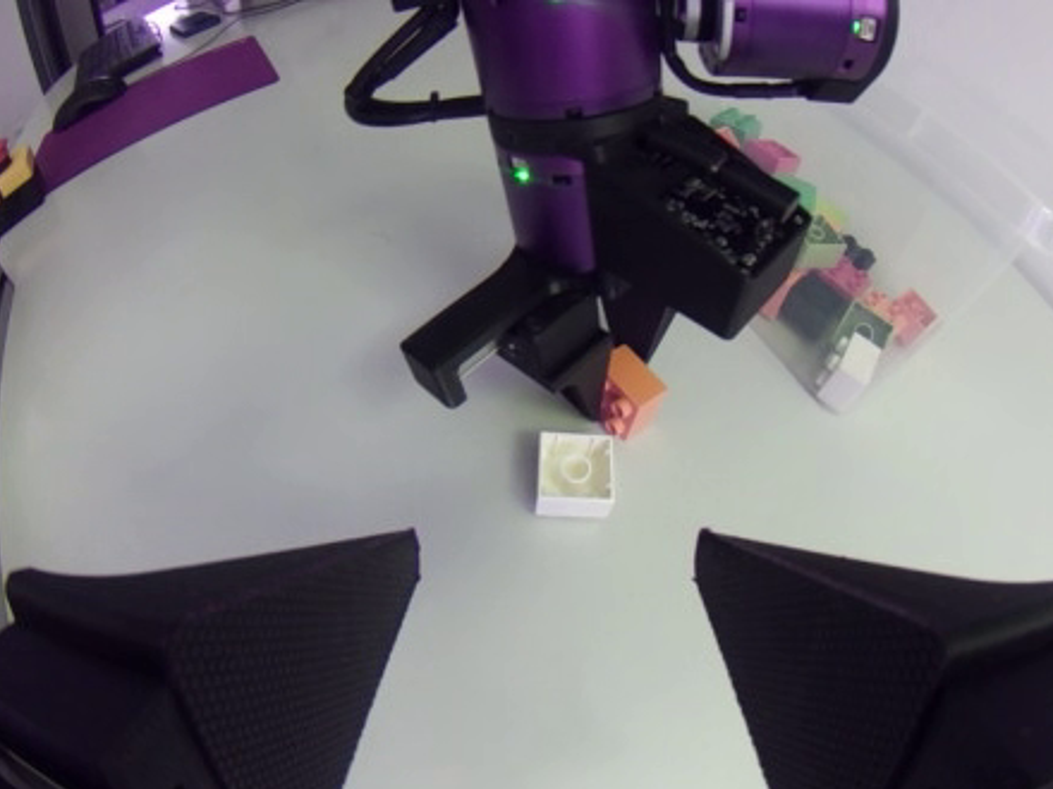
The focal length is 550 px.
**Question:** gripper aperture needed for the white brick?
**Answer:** ~1.3 inches

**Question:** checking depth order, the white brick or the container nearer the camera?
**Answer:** the container

